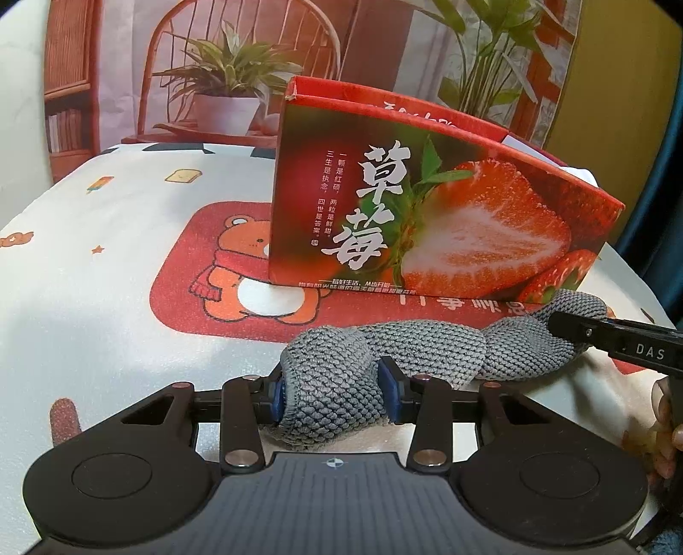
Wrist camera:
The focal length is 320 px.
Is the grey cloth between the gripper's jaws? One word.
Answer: Yes
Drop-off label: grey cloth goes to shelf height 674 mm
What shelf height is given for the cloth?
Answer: 674 mm
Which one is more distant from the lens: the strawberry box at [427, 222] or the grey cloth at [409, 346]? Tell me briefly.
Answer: I think the strawberry box.
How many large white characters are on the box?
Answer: Two
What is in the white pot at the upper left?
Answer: A green leafy plant
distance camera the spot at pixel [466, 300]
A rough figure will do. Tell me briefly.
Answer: It's roughly 0.25 m from the lens.
